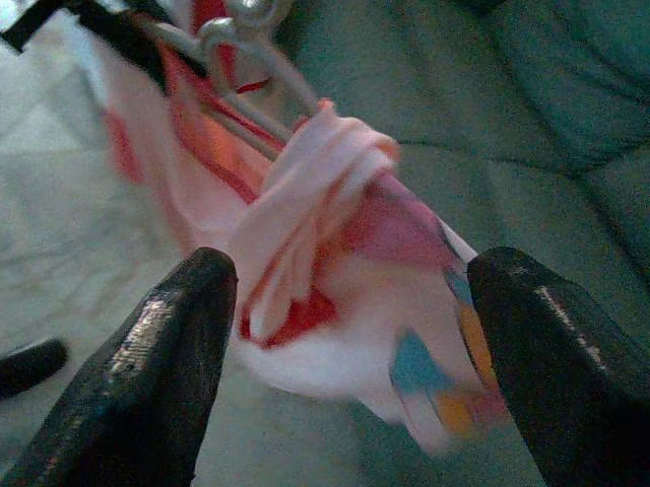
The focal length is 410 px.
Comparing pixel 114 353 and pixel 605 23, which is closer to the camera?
pixel 114 353

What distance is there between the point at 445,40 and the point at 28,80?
0.942 m

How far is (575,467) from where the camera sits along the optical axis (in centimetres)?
6.6

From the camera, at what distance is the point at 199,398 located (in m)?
0.075

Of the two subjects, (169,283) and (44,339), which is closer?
(169,283)

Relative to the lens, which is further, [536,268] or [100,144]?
[100,144]

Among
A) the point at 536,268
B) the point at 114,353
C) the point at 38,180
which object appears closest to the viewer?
the point at 114,353

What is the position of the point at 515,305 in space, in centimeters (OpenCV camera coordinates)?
(3.8, 1.3, 8.0)

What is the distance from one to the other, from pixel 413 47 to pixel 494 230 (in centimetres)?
41.9

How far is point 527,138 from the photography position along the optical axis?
0.795 meters

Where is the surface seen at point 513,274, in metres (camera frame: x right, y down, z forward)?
(0.039, 0.007, 0.083)

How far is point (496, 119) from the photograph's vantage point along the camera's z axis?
78.1 cm

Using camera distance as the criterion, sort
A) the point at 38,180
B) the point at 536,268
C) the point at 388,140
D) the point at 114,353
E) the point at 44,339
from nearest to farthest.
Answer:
the point at 114,353
the point at 536,268
the point at 388,140
the point at 44,339
the point at 38,180

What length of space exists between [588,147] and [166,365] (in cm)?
98.2

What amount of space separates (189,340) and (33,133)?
1050 mm

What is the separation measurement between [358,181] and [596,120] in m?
0.883

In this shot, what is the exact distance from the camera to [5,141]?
85.7 centimetres

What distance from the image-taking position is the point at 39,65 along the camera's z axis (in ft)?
3.204

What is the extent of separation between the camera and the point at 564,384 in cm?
6.6

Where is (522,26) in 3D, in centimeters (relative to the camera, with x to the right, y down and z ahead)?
(45.4, -49.0, 92.3)

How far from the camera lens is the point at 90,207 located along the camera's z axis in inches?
33.60

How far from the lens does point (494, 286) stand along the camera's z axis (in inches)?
3.54

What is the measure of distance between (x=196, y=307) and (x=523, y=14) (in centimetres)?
111.8
